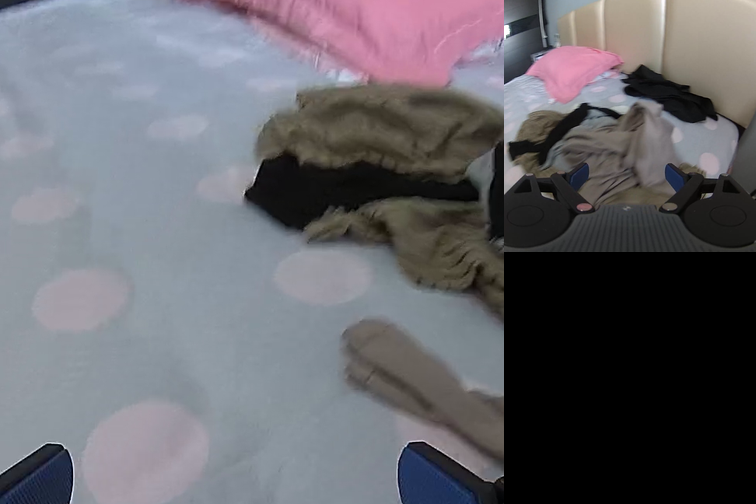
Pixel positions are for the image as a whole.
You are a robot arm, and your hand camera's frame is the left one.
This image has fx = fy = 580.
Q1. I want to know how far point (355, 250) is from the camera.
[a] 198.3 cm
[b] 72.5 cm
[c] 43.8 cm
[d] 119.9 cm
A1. [c] 43.8 cm

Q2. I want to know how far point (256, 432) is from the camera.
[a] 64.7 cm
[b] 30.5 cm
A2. [b] 30.5 cm

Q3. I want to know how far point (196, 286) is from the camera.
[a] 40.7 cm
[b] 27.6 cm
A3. [a] 40.7 cm

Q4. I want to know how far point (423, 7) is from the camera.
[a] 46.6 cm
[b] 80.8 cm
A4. [b] 80.8 cm

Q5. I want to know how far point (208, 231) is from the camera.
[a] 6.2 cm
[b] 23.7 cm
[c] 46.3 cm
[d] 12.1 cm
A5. [c] 46.3 cm

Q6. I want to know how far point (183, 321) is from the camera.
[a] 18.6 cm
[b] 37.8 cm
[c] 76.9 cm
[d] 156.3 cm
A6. [b] 37.8 cm

